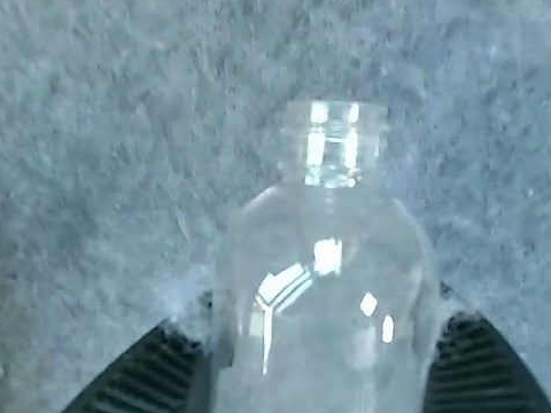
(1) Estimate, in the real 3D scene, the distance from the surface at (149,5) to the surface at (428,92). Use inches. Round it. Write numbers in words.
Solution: Four inches
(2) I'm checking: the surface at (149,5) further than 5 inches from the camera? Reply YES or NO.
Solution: YES
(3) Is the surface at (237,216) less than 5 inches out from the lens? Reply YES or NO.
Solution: NO
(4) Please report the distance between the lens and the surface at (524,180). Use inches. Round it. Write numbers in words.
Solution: Eight inches
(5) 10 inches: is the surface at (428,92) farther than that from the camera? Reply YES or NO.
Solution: NO
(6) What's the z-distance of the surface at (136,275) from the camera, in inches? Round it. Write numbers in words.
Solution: Eight inches
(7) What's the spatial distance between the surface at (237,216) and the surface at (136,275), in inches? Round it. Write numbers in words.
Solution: Two inches
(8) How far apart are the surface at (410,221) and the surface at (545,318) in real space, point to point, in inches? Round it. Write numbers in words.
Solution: Three inches
